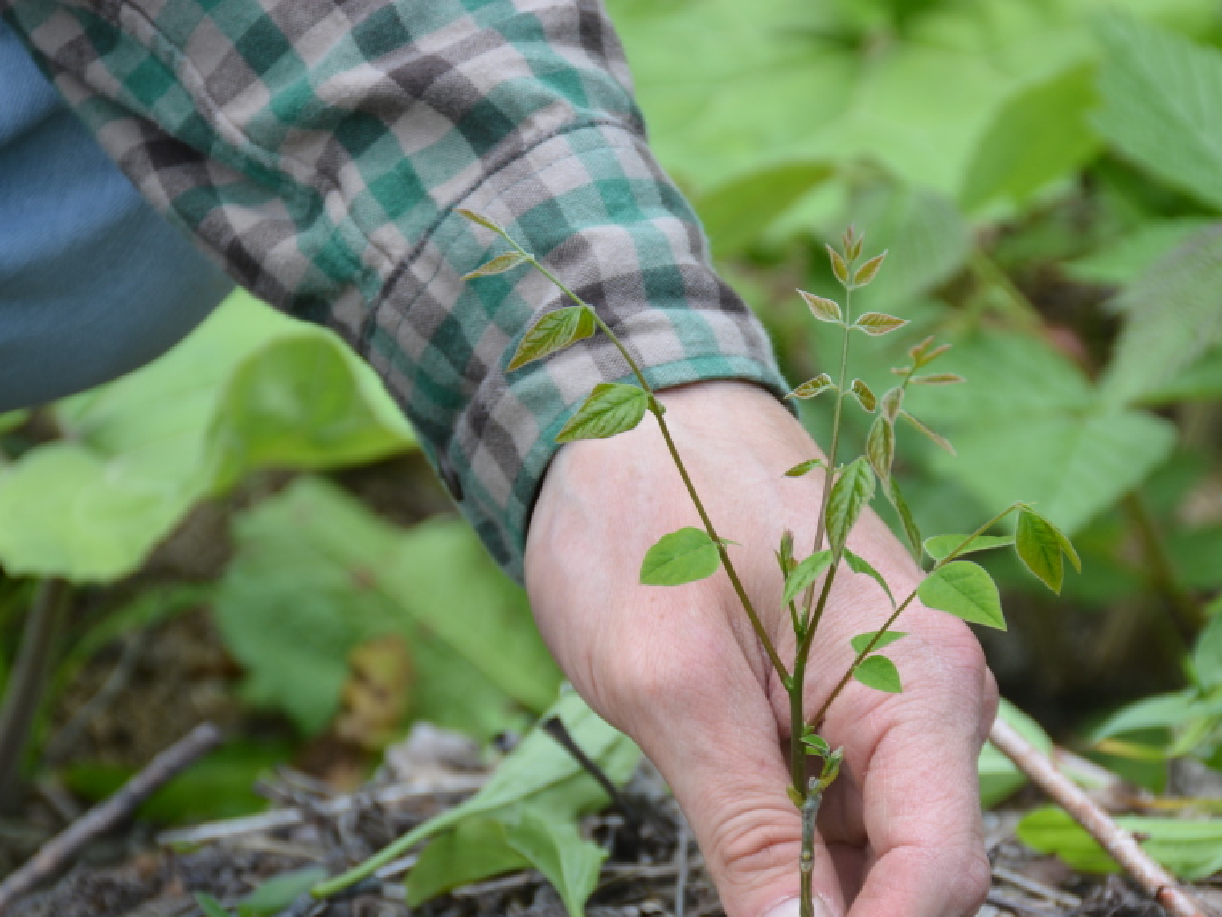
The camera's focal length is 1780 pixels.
### Report the depth value at the shirt cuff at 489,317. (in cm) Format: JSON
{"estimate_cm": 39.6}

